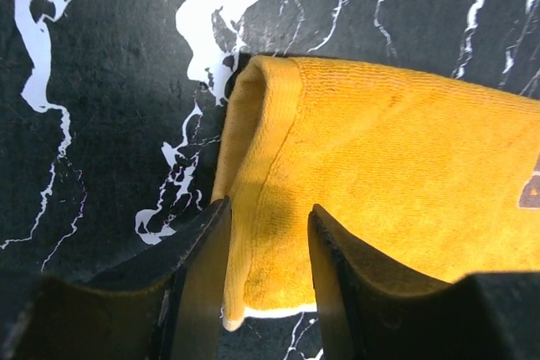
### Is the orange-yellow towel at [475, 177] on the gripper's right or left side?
right

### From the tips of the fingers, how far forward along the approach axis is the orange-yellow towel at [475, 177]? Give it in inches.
1.7

